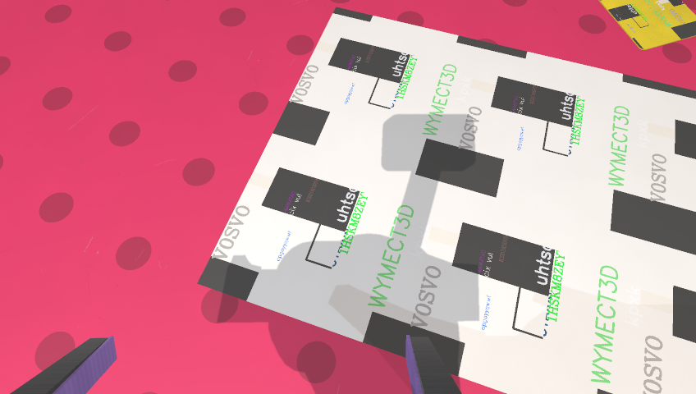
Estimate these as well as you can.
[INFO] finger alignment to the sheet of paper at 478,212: 9.4 centimetres to the right, 0.8 centimetres up
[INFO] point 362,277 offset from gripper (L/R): 3.1 centimetres to the right
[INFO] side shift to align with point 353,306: 2.7 centimetres to the right
